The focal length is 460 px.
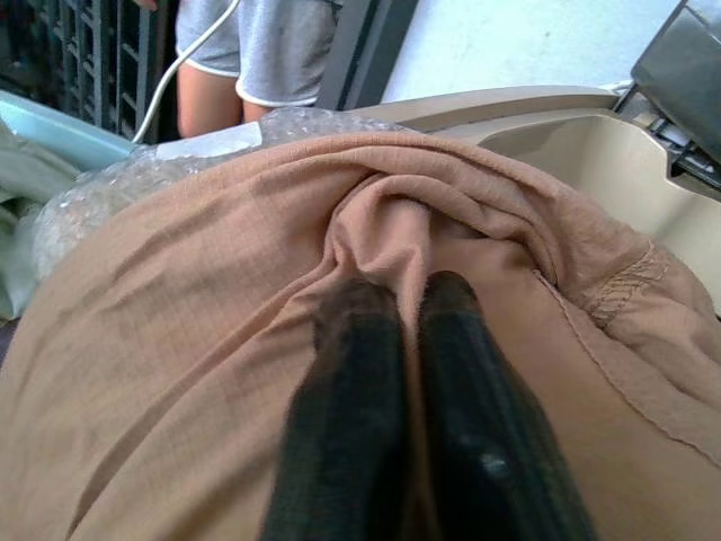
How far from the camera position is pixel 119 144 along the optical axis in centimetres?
48.3

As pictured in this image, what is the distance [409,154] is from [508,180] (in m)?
0.03

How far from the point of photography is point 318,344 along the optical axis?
0.285 feet

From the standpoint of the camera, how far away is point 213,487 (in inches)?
3.02

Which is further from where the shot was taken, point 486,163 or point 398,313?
point 486,163

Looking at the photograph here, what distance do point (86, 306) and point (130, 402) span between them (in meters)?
0.03

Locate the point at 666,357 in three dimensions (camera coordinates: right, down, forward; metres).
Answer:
(0.076, 0.024, 0.115)

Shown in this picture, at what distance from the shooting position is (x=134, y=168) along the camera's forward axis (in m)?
0.15

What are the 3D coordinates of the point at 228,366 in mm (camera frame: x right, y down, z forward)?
(-27, 21, 90)

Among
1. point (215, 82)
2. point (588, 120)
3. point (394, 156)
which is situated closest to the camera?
point (394, 156)

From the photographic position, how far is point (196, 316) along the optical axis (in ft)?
0.33

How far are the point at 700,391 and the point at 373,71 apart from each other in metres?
0.67

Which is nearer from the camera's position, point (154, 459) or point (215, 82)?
point (154, 459)

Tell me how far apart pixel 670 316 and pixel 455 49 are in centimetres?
60.7

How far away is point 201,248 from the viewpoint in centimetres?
10.5

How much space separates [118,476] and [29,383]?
0.05 m

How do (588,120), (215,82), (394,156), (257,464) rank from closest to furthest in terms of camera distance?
1. (257,464)
2. (394,156)
3. (588,120)
4. (215,82)

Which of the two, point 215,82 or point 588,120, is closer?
point 588,120

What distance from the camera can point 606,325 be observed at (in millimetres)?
122

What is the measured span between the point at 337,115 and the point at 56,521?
0.457ft

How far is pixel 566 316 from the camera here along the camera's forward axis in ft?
0.37

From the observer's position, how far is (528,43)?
0.57m

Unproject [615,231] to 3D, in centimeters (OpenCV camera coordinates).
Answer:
(6.6, -0.8, 12.0)
